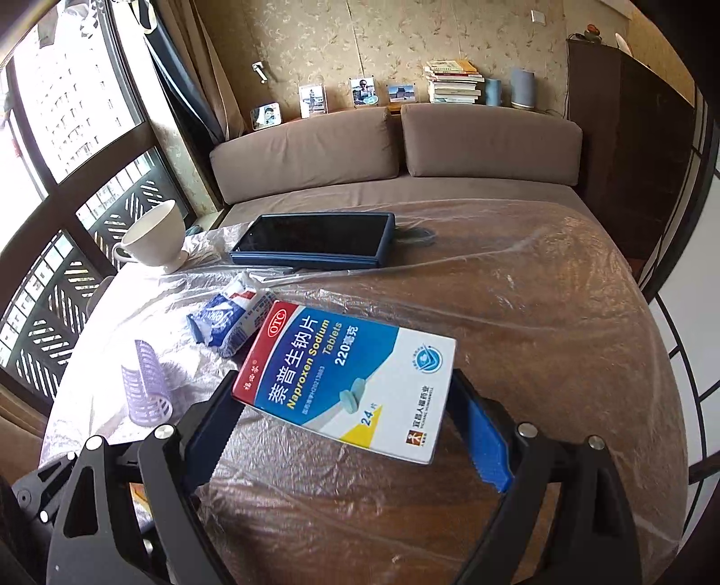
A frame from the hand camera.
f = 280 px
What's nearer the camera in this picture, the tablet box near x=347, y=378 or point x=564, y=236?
The tablet box near x=347, y=378.

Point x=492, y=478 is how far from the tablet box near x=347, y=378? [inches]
~2.4 in.

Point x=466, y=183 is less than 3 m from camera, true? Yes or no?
Yes.

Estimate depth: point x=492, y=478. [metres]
~0.066 m.

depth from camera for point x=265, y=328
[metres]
~0.110 m.

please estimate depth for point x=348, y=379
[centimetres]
~9.4 cm.

